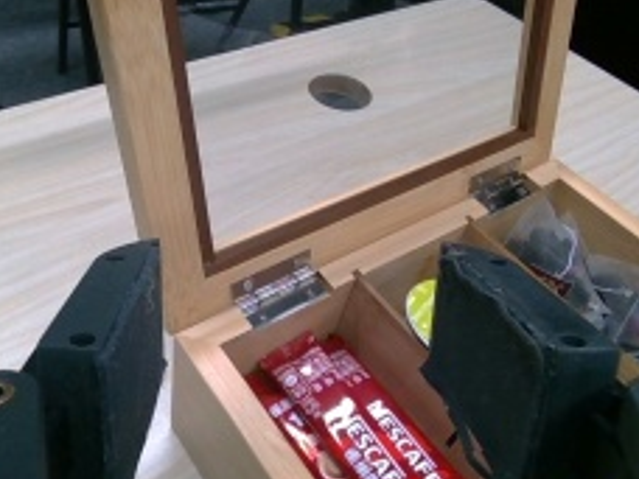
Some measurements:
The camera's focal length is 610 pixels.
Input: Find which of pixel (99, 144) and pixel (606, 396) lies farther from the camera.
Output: pixel (99, 144)
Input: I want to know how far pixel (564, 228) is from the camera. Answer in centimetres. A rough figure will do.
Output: 30
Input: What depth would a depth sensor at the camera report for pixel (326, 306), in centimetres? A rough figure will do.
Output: 25
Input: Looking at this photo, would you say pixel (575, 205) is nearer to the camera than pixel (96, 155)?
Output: Yes.
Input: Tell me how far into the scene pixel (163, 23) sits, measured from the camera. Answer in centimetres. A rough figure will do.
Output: 17
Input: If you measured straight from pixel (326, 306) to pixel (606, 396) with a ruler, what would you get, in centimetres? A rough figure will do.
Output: 18
